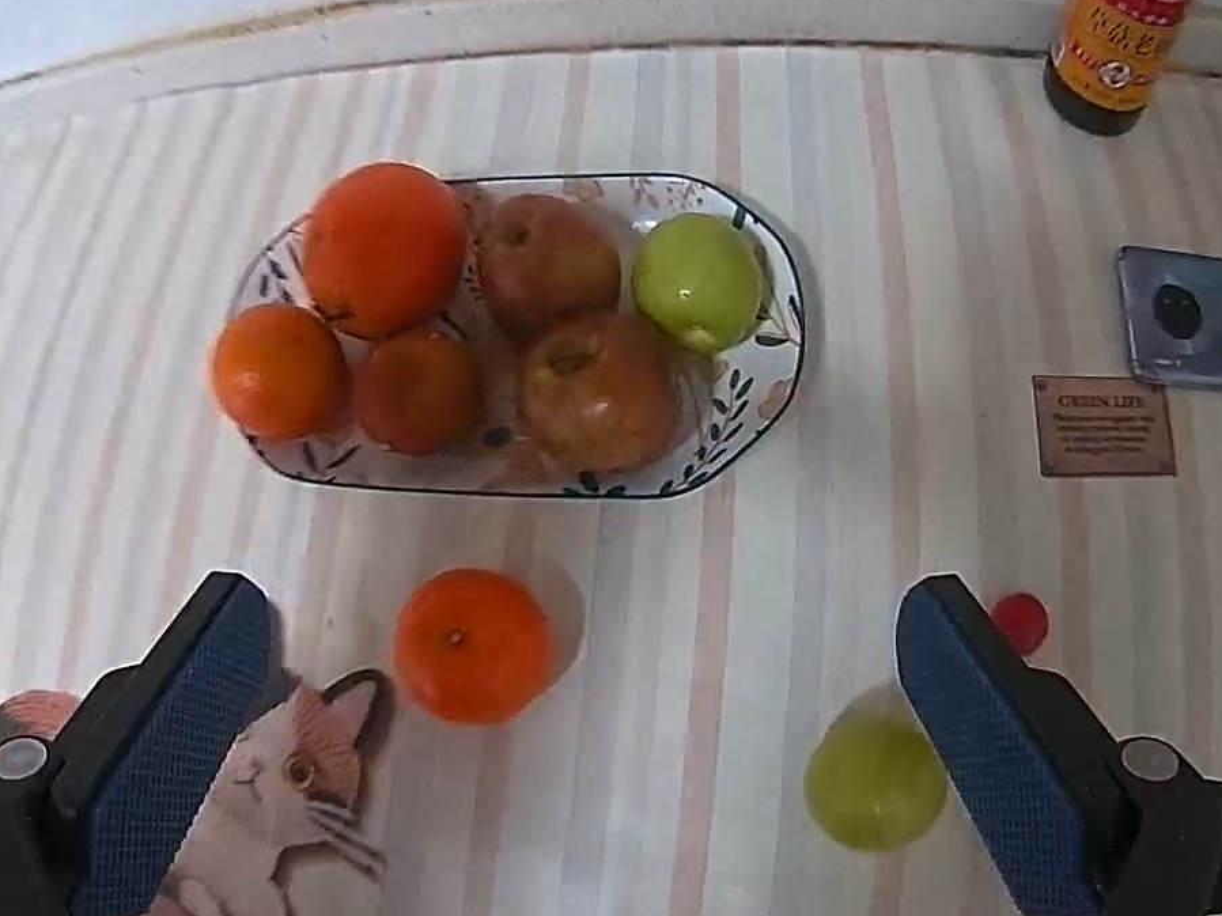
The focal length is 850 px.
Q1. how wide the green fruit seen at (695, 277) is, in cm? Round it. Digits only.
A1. 6

